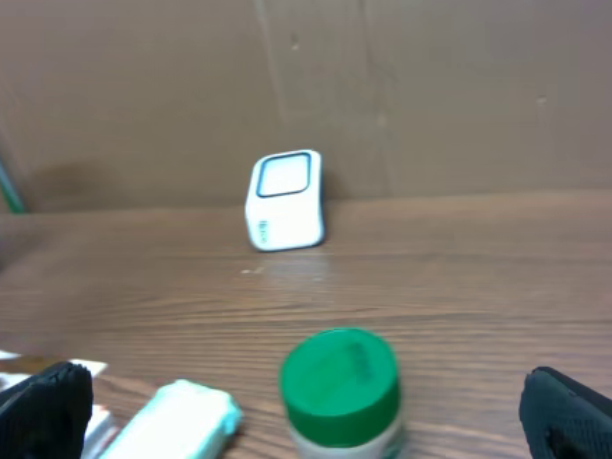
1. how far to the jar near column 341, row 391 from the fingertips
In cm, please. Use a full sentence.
Measured from the fingertips, the jar near column 341, row 391 is 14.7 cm away.
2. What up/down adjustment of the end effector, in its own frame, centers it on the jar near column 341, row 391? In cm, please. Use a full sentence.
The up/down offset of the jar near column 341, row 391 from the tool axis, in gripper coordinates, is 10.3 cm down.
